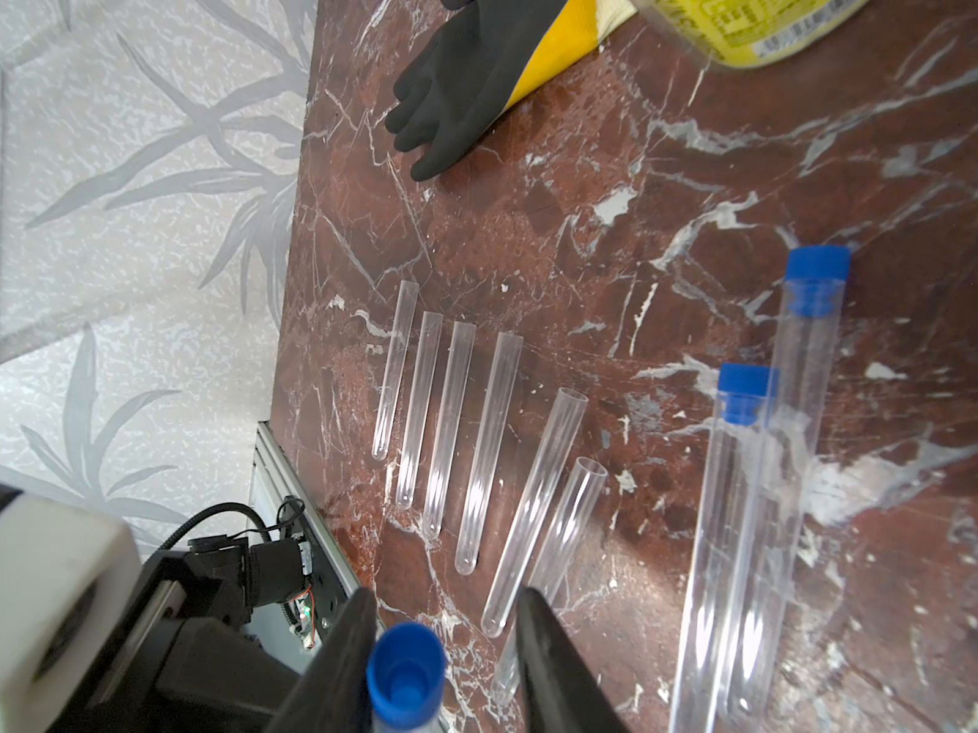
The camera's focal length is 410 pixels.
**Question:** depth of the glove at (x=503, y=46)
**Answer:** ~9.4 inches

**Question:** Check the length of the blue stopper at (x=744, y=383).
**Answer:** ~0.8 inches

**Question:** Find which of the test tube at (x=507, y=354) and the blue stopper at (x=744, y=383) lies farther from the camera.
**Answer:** the test tube

